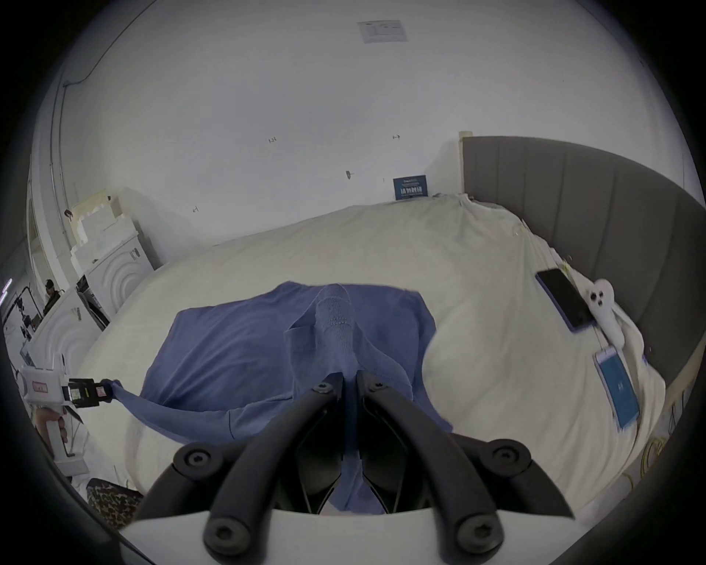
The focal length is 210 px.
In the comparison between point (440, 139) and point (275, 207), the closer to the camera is point (440, 139).
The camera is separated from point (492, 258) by 0.43 metres.
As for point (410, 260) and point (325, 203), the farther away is point (325, 203).
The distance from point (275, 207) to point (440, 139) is 0.95 metres.
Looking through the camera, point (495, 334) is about 0.28 metres away.
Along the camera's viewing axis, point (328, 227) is 0.83 metres out.
